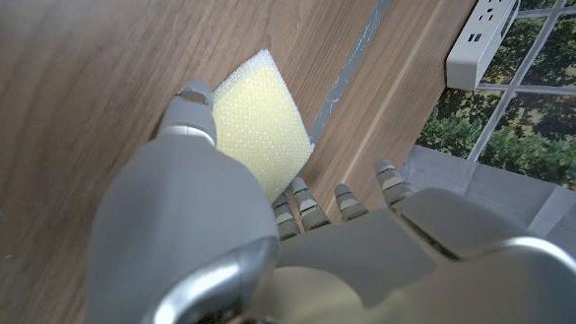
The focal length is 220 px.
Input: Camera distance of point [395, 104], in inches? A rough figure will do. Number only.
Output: 12
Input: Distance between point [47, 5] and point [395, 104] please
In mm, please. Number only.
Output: 338
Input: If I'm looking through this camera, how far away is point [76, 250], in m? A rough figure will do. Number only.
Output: 0.12
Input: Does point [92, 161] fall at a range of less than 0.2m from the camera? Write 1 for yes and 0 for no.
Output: 1
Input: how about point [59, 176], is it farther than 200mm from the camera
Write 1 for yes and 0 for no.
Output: 0
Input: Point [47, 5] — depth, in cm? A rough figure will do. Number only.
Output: 9
